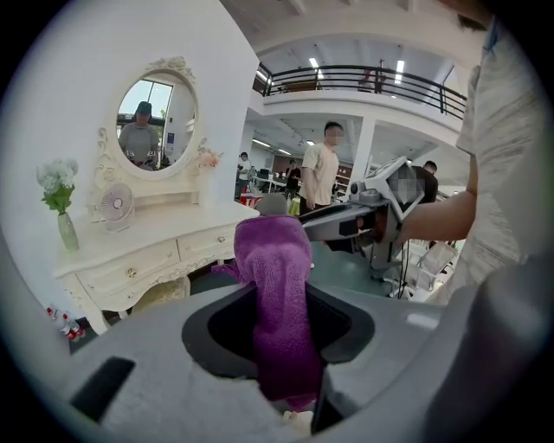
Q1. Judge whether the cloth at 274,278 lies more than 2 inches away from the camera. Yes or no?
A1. Yes.

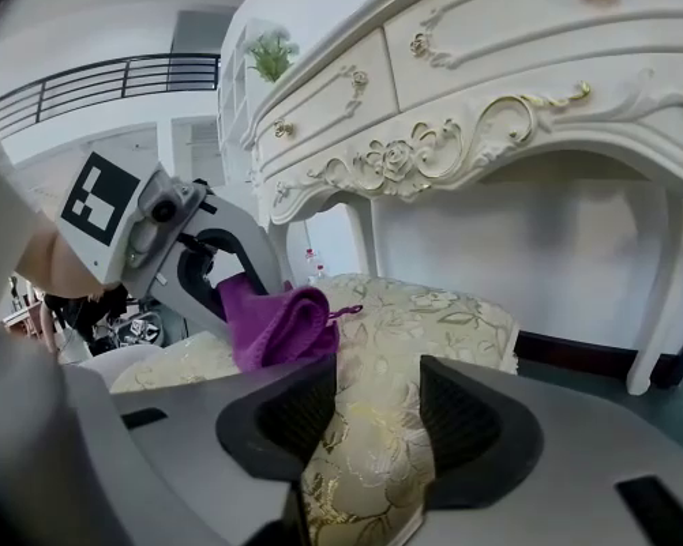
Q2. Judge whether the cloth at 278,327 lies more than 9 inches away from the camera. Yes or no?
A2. No.

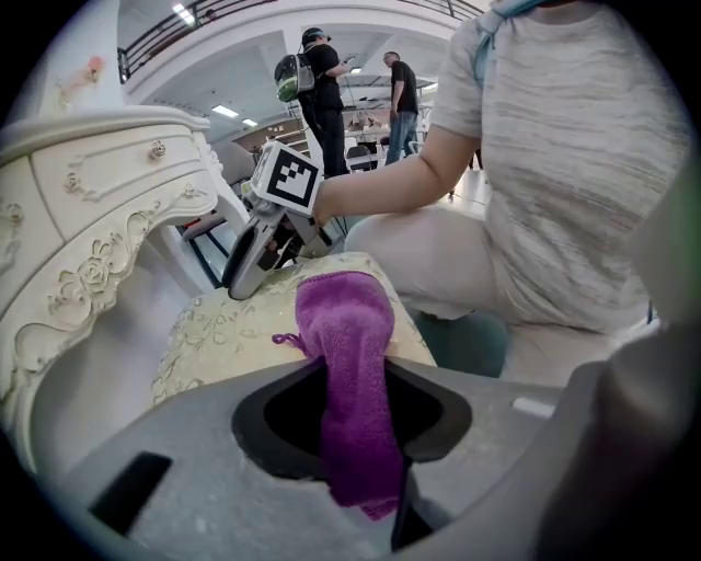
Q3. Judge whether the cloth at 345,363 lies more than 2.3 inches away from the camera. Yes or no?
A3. Yes.

